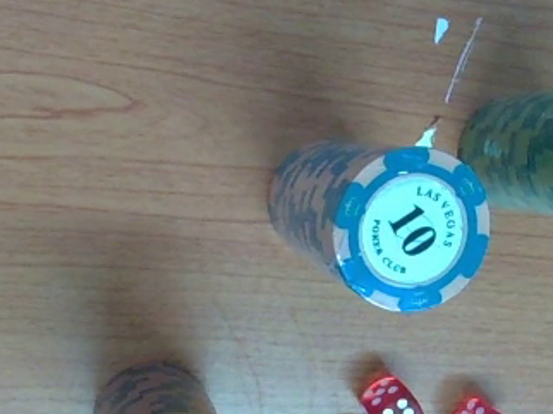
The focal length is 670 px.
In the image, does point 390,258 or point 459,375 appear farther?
point 459,375

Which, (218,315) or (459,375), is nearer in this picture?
(218,315)

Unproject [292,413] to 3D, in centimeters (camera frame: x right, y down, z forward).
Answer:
(0.6, 7.3, 23.5)

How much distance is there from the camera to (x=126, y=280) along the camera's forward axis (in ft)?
0.705

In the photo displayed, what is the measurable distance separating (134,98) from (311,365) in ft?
0.356

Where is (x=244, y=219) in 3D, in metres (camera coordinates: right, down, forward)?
(-0.011, 0.004, 0.223)

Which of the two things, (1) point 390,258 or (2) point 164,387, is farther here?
(2) point 164,387

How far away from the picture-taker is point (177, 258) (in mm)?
219

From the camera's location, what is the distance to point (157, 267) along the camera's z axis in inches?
8.55

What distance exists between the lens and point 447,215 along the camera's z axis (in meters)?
0.166

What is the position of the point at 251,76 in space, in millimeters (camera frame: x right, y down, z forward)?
(-8, -42, 219)

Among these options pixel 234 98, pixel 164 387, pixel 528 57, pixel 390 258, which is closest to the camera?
pixel 390 258

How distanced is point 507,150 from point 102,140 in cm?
12.3

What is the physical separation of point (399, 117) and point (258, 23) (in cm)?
5.7

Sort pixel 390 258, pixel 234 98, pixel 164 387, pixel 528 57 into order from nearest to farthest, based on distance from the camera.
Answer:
pixel 390 258 < pixel 164 387 < pixel 234 98 < pixel 528 57

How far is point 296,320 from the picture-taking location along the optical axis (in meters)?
0.231

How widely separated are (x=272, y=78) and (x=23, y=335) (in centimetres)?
11.6

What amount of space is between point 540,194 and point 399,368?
0.080m

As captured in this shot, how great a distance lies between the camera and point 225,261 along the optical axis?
223 mm

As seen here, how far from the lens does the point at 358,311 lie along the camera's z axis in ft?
0.777

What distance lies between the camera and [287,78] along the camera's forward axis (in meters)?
0.222

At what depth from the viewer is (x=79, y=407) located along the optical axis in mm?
215

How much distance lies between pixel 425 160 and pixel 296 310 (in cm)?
8.7
